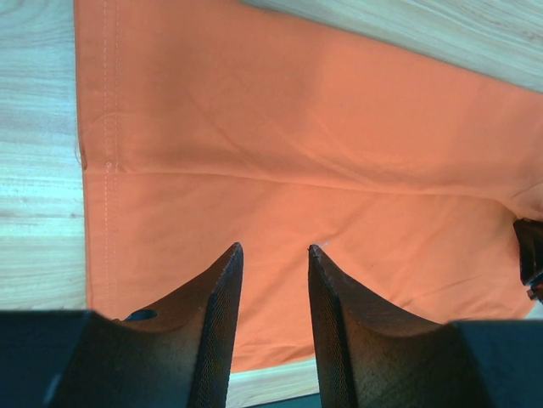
Hey, is the orange cloth @ x=277, y=133 within 0.06 metres of your fingertips right now?
a. No
b. Yes
a
